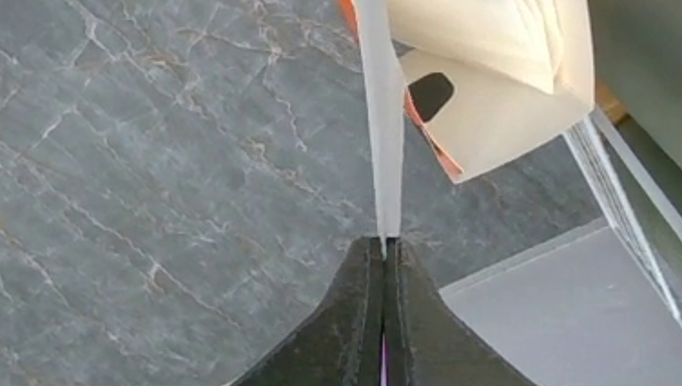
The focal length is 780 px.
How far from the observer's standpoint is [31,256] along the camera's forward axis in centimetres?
41.4

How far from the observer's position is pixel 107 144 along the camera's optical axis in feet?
1.25

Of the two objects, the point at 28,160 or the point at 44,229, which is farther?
the point at 44,229

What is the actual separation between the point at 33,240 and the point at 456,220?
229mm

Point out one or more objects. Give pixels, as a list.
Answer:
- coffee filter (367, 49)

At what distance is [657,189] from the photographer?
0.33 meters

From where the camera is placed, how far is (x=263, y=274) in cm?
45.2

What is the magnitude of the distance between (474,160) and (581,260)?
24.6cm

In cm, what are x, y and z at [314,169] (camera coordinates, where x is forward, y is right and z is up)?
(41.4, -1.3, 1.3)

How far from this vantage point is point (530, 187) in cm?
45.3

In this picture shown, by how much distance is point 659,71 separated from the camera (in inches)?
12.31

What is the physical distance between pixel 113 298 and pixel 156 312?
2.6 cm

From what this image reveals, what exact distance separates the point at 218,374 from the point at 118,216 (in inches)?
5.44

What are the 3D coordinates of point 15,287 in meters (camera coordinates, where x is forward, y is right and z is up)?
(0.424, -0.170, -0.049)

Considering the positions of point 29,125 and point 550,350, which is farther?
point 550,350

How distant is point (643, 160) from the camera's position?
0.33 metres

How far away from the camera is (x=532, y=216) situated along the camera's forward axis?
0.47 m

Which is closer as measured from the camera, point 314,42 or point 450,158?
point 450,158
